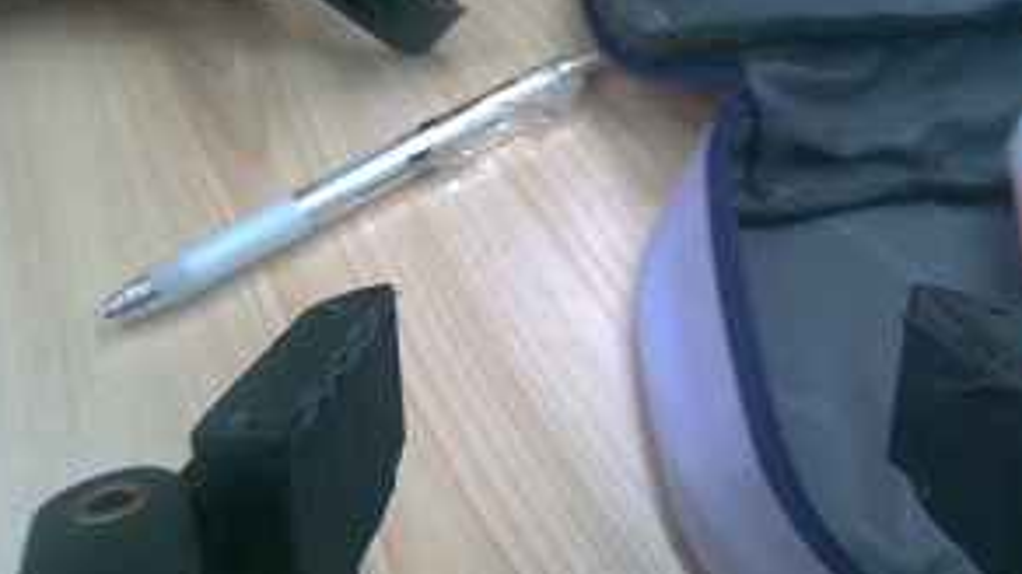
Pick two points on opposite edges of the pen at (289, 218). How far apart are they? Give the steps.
Actual span ≈ 14.3 cm
Opposite edges: (98, 314), (596, 65)
Span in pixels = √((596 − 98)² + (314 − 65)²) = 557 px
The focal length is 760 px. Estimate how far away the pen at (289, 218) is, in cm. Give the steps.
Depth = focal length × actual span ÷ span in pixels = 760 × 14.3 ÷ 557 = 19.5 cm
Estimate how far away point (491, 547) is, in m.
0.152
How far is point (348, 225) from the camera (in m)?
0.196
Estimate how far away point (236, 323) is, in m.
0.182
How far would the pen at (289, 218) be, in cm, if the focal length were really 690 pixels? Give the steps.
Depth = focal length × actual span ÷ span in pixels = 690 × 14.3 ÷ 557 = 17.7 cm
